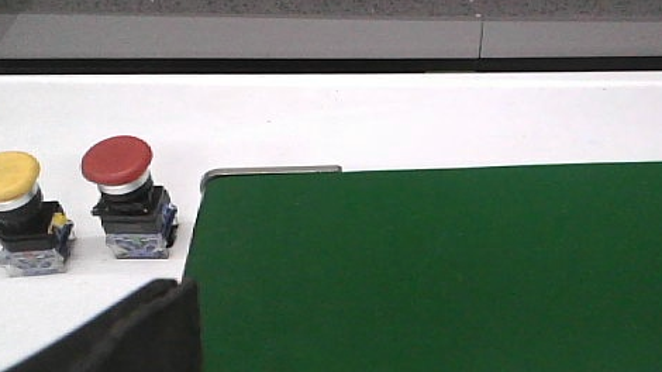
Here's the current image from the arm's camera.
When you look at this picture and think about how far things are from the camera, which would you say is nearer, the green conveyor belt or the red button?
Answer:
The green conveyor belt.
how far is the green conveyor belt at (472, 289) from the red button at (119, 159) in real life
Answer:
21.9 cm.
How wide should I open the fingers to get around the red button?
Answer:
3.7 cm.
